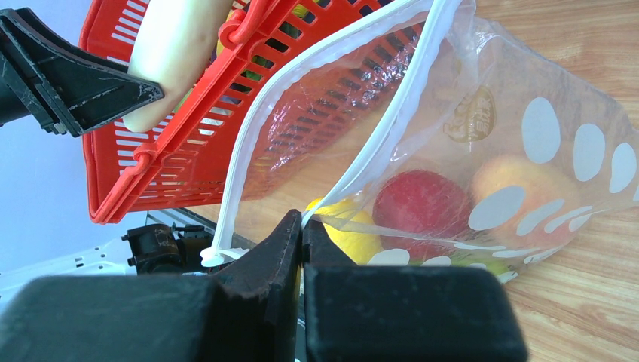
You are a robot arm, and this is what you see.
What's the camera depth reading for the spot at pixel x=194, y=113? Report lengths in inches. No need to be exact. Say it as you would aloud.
Ten inches.
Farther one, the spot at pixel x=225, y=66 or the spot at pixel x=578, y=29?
The spot at pixel x=578, y=29.
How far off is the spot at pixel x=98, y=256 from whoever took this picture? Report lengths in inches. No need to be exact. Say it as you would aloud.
Eighteen inches.
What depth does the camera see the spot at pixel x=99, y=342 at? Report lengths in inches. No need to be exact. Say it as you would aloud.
One inch.
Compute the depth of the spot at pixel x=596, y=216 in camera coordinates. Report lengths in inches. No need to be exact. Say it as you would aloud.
Eleven inches.
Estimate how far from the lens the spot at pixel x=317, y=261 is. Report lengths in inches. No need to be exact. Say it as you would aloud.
Three inches.
